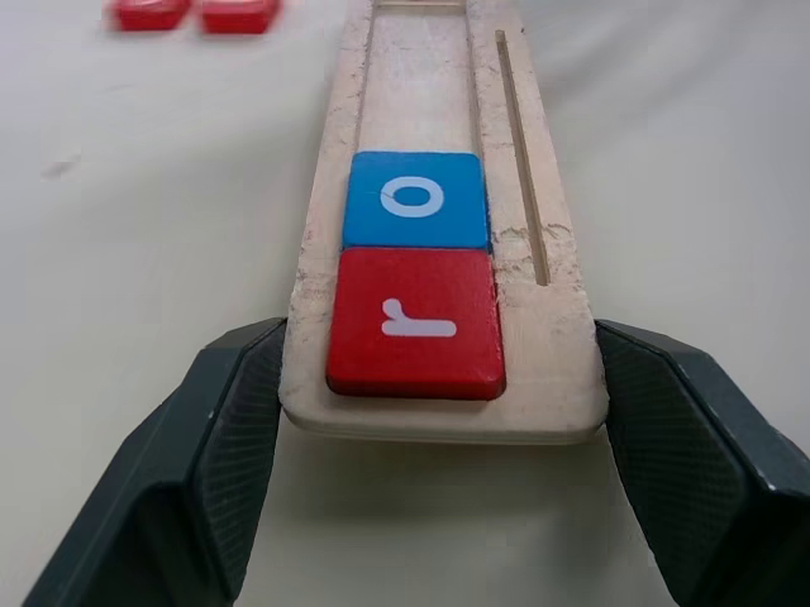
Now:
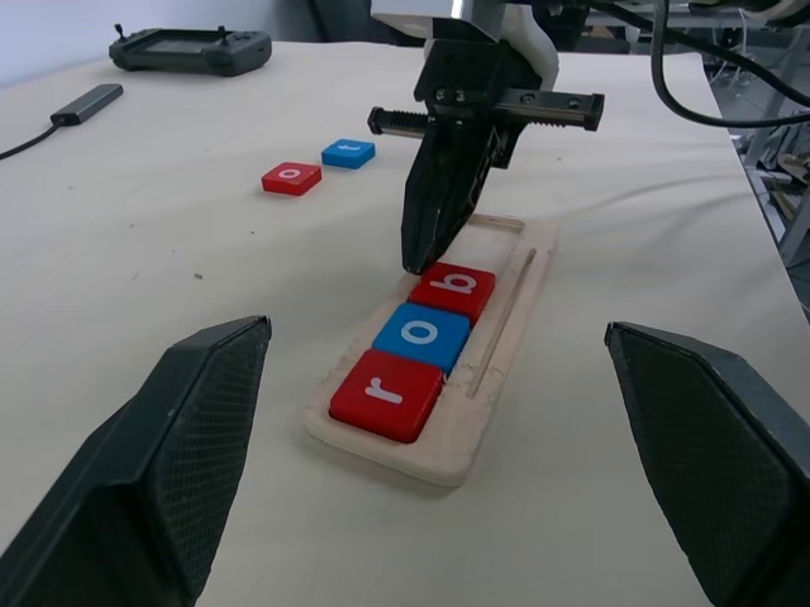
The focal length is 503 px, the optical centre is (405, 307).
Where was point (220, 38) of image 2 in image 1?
out of view
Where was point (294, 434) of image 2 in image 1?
hidden
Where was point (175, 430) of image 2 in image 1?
on the gripper
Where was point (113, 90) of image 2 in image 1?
out of view
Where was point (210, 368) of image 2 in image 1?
on the gripper
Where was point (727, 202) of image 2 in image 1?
out of view
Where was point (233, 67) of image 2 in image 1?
out of view
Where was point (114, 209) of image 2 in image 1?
out of view
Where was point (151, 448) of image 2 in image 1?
on the gripper
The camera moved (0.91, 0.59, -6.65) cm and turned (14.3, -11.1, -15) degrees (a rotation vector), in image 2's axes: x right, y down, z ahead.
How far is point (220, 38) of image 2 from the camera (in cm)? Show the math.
In image 1: out of view, so can't triangulate
Depth ≈ 58.8 cm
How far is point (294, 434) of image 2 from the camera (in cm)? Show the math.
In image 1: hidden, so can't triangulate
Depth ≈ 18.8 cm
